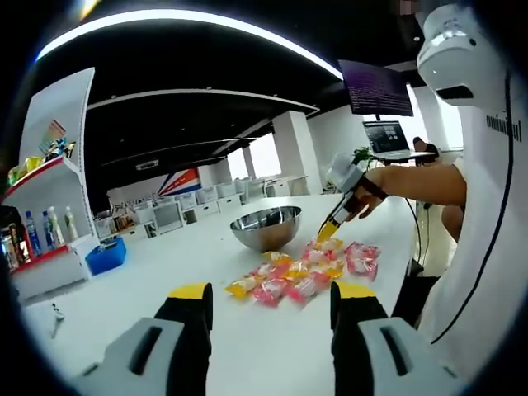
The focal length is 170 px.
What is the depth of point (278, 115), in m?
4.55
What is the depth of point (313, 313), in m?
0.21
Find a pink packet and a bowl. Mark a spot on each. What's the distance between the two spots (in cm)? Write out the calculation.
Pink packet: pixel (268, 293), depth ~ 25.2 cm
Bowl: pixel (265, 230), depth ~ 38.0 cm
Difference in the image plane ~ 8.3 cm
Depth difference = 38.0 - 25.2 = 12.8 cm
Distance = sqrt(difference in the image plane**2 + depth difference**2) = sqrt(8.3**2 + 12.8**2) = 15.3 cm
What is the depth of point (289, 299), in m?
0.25
